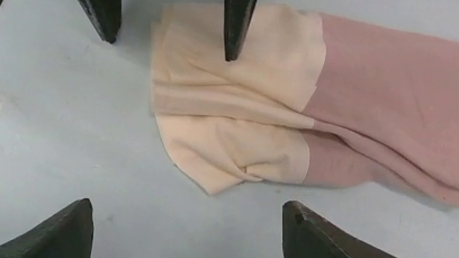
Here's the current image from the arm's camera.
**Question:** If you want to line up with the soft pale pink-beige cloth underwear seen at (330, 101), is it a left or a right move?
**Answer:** Right

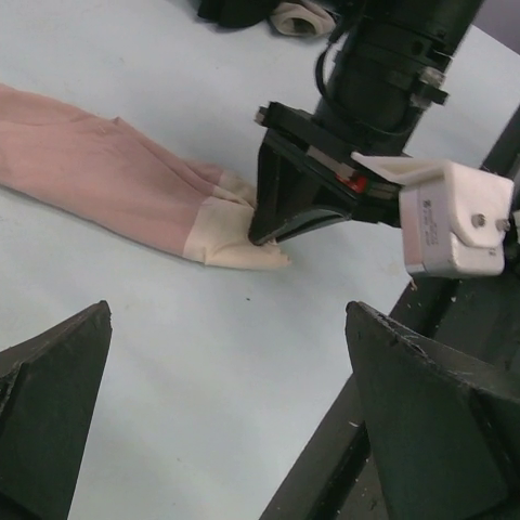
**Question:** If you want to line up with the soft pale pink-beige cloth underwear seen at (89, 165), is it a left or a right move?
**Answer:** Left

